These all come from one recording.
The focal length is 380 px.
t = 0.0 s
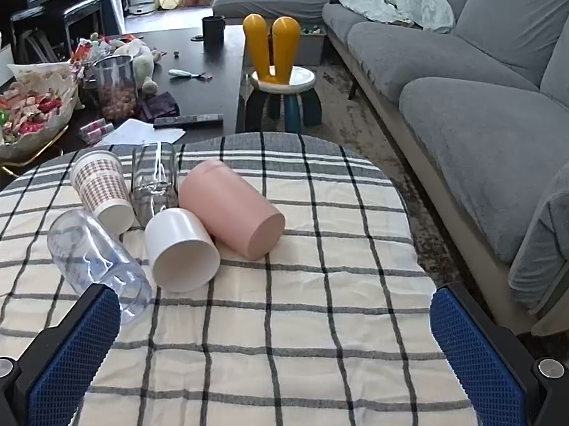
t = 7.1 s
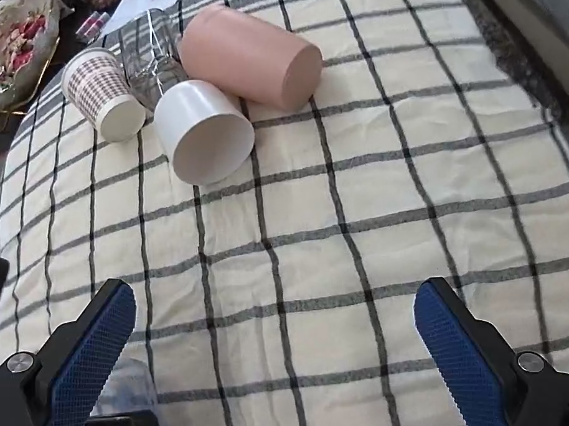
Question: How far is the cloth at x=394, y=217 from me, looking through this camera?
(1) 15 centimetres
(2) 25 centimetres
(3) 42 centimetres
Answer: (2) 25 centimetres

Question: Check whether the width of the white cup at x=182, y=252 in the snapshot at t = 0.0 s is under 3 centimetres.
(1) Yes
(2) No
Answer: (2) No

